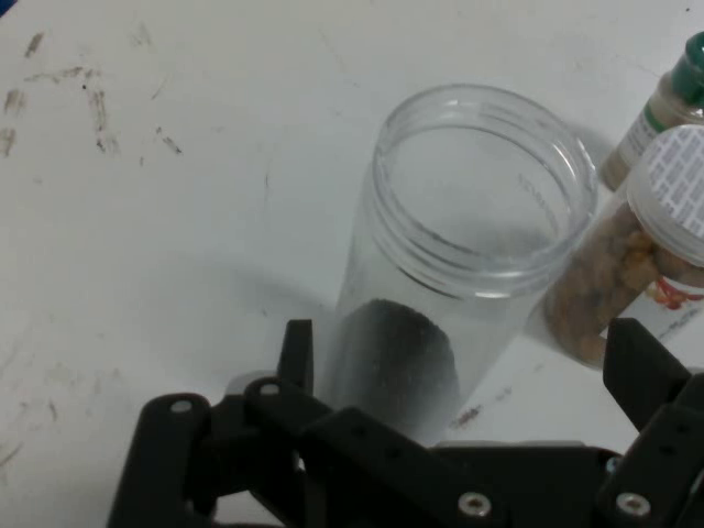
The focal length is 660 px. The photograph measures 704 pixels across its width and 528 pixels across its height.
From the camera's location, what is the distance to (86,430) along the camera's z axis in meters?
0.31

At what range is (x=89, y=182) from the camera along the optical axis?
0.38m

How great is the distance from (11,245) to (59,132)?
81 mm

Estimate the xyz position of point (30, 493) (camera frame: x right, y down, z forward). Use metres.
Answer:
(-0.139, 0.099, 0.289)

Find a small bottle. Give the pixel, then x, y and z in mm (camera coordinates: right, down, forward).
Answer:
[671,99], at (172, -89, 363)

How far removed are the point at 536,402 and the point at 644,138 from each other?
0.17 metres

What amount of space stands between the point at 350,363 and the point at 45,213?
21.3cm

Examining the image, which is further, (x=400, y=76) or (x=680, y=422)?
(x=400, y=76)

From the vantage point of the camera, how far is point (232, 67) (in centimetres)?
44.0

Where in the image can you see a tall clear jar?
(468,254)

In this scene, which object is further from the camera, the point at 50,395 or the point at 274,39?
the point at 274,39

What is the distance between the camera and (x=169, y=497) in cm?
10.3

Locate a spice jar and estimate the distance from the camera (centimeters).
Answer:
(650, 254), 27.9 centimeters

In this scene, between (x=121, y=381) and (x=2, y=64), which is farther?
(x=2, y=64)

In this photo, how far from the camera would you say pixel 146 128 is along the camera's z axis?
40.5 centimetres

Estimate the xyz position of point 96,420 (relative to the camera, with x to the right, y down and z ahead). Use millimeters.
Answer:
(-118, 72, 309)

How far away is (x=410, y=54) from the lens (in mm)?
466

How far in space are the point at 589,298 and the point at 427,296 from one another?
0.17 m

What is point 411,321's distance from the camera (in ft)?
0.65

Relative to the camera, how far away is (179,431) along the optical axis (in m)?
0.12
